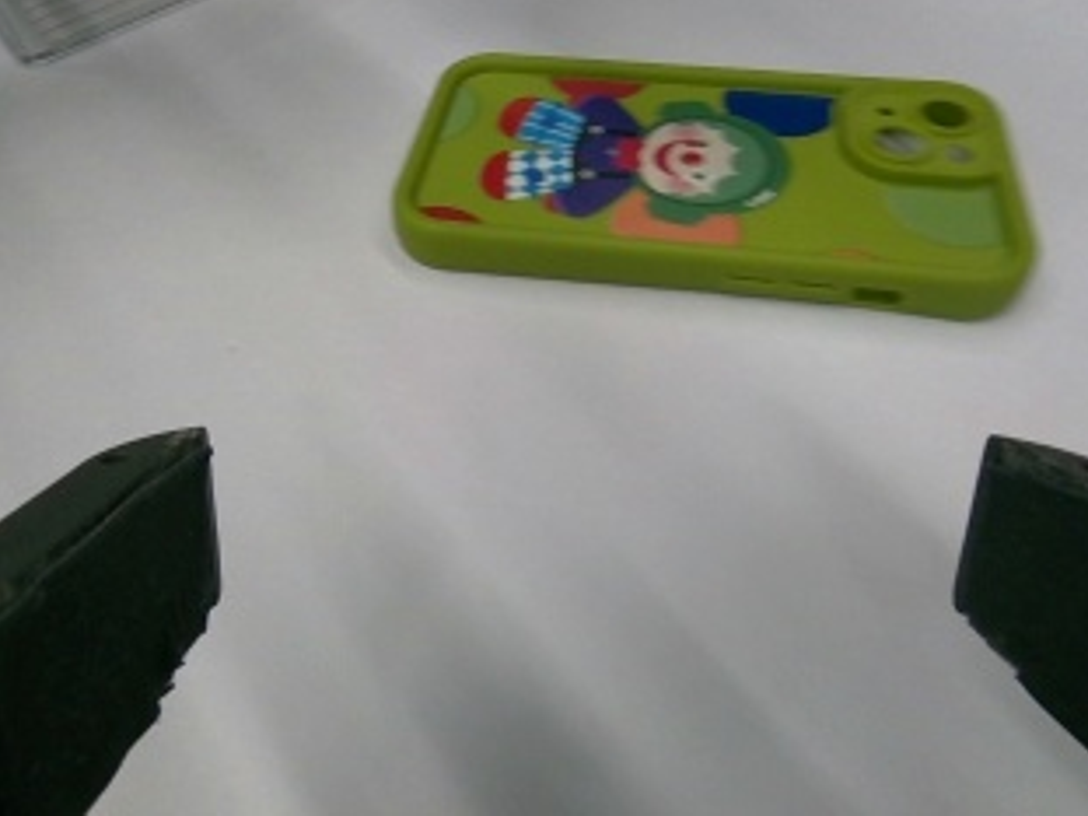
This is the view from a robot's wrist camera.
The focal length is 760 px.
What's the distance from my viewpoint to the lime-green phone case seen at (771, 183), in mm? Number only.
187
